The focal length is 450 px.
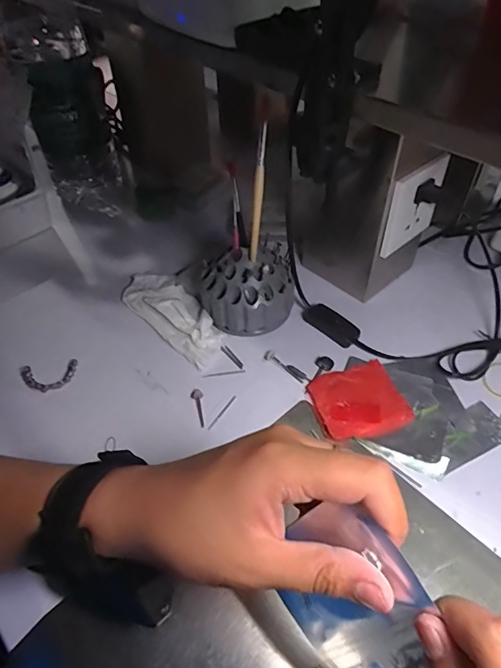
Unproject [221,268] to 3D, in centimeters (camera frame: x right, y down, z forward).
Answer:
(-3.0, -6.8, 46.9)

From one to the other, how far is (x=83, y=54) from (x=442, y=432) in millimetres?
594

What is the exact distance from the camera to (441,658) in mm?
183

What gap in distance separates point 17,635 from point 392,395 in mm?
351

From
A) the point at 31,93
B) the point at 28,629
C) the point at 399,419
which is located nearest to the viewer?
the point at 28,629

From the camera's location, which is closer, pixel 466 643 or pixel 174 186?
pixel 466 643

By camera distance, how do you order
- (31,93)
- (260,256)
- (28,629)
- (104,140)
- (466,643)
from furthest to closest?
(104,140)
(31,93)
(260,256)
(28,629)
(466,643)

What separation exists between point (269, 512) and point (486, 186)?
1.760 feet

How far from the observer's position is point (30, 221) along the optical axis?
0.604 meters

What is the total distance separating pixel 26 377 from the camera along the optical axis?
1.466ft

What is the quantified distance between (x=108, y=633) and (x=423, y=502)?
0.254m

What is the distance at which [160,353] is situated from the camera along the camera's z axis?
1.562 feet

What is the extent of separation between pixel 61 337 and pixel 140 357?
0.311ft

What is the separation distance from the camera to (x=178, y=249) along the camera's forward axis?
24.76 inches

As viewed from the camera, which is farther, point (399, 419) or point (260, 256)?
point (260, 256)

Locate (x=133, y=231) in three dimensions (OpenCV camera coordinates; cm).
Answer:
(-16.0, -14.0, 61.7)

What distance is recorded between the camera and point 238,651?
0.298m

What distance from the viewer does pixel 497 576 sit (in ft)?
1.078

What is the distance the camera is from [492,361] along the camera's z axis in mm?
452

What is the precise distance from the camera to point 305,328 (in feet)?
1.635

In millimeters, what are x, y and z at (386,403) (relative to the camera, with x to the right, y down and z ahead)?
(127, 65, 421)

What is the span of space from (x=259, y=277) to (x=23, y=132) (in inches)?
14.00

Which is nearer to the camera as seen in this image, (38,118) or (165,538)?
(165,538)
